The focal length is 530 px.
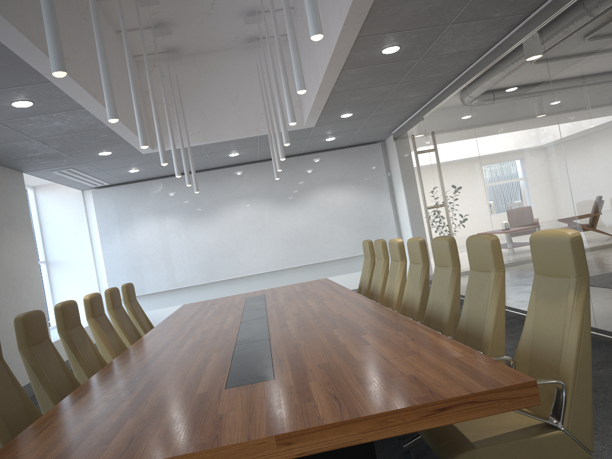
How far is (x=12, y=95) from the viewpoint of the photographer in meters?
5.29

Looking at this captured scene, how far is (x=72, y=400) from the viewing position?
3143mm

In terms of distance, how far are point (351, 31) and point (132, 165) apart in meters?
6.17

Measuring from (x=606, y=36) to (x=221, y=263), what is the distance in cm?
892

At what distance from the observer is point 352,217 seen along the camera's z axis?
1221cm

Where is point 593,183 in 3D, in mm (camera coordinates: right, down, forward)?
(2797, -444, 5152)

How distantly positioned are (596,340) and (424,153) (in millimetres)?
5040

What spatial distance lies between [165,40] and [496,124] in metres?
5.10

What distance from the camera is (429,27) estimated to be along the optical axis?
5.45 meters

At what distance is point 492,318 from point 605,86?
2667mm

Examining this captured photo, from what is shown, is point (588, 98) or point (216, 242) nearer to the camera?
point (588, 98)

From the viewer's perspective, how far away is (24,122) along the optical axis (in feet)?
20.4

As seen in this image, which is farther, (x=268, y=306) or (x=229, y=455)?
(x=268, y=306)

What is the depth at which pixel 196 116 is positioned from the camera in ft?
29.5

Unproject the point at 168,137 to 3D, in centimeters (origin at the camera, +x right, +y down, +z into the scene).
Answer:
(-232, -156, 894)

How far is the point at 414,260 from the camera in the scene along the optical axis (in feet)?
17.6

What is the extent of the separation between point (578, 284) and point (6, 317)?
24.4 ft

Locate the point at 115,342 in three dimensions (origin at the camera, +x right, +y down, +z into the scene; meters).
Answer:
(-2.13, 1.26, 5.93)

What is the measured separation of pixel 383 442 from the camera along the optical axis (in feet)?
12.9

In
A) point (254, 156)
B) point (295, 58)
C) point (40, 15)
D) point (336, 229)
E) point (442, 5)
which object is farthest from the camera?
point (336, 229)

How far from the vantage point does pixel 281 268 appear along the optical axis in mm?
12026

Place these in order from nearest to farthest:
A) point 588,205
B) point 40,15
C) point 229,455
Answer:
1. point 229,455
2. point 40,15
3. point 588,205

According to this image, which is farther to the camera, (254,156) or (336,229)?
(336,229)
